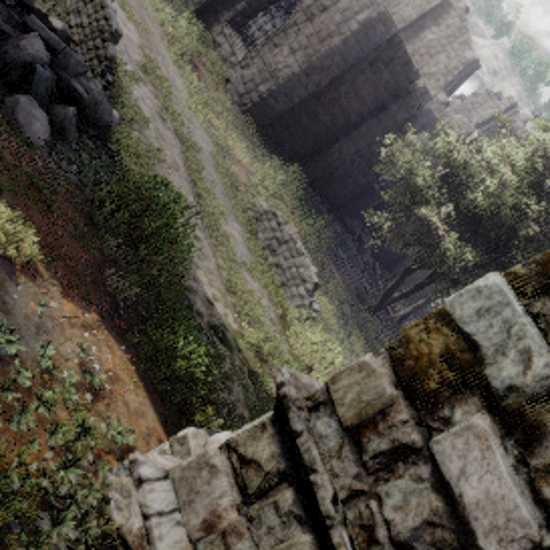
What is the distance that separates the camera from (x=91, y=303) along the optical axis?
8049 millimetres

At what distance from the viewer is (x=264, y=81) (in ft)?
72.0

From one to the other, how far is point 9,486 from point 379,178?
26.5 meters

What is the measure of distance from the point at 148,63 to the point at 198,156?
239 centimetres

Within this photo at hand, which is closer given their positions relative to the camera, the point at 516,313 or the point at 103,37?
the point at 516,313

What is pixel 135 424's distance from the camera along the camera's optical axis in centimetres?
756

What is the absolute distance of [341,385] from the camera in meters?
5.86

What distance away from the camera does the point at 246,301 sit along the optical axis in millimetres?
12469

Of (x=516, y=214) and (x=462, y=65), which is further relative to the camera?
(x=462, y=65)

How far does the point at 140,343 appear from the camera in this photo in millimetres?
8537

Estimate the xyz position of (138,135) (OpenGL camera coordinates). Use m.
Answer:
(-2.49, 2.59, -12.43)

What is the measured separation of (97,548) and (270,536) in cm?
166

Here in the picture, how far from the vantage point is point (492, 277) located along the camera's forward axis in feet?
17.6

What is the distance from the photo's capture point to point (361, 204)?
30.9 metres

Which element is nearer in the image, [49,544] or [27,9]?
[49,544]

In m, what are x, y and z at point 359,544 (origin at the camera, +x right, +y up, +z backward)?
(0.73, -2.28, -5.36)

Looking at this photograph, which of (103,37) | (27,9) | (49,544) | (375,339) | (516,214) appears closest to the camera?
(49,544)

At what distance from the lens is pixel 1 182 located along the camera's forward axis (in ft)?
25.6

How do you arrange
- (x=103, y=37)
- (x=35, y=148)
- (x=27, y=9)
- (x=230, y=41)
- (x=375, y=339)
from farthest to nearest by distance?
(x=230, y=41)
(x=375, y=339)
(x=103, y=37)
(x=27, y=9)
(x=35, y=148)

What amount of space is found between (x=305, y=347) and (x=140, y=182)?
4.70m

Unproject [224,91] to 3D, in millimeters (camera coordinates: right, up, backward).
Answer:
(-1567, 6045, -21721)

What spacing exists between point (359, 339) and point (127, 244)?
10.8 meters

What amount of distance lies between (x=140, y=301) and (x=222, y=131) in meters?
10.4
